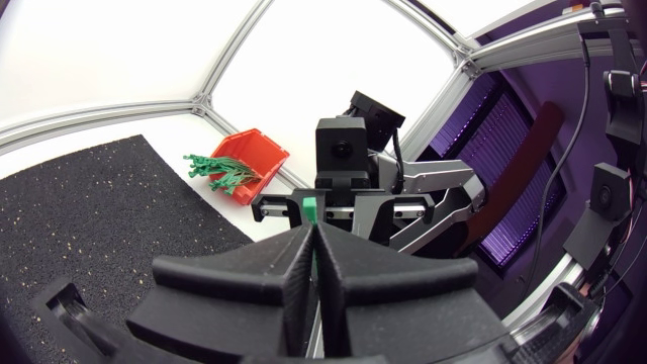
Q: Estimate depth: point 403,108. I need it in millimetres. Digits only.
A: 718
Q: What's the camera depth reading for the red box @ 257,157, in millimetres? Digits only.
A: 706
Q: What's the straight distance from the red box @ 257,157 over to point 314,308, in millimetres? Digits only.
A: 474
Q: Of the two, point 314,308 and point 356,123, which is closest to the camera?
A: point 356,123
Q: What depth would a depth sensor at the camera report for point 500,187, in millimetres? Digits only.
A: 1683
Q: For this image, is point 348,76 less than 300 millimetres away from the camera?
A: No.
